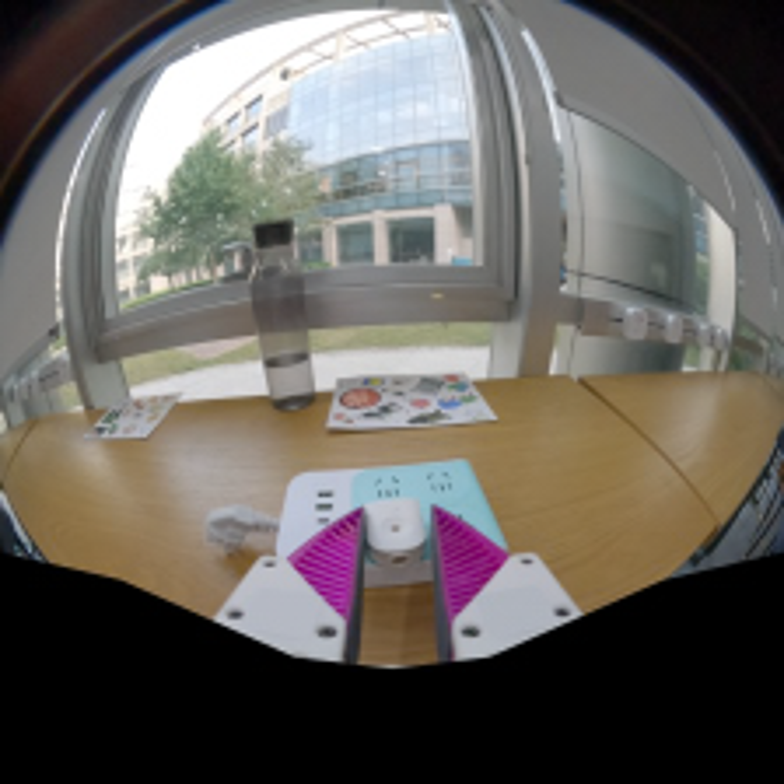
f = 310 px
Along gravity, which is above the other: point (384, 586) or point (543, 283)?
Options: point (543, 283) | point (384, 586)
point (543, 283)
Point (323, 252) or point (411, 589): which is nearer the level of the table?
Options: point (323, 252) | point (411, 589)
point (411, 589)
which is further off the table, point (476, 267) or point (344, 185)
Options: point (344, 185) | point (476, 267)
point (344, 185)
